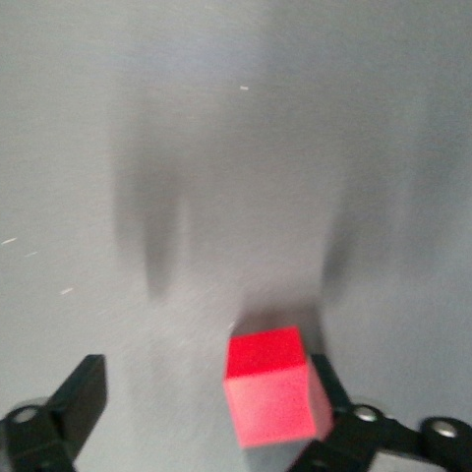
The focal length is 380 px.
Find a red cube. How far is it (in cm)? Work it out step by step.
Location: (278, 403)
Opposite edges: (266, 332), (285, 440)
Size in pixels = sqrt((285 - 266)^2 + (440 - 332)^2) = 110 px
Physical size ≈ 4.7 cm
Depth = focal length * physical size / size in pixels = 380 * 4.7 / 110 = 16.2 cm
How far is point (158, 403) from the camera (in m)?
0.202
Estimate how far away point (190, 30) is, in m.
0.157
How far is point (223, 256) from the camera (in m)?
0.180
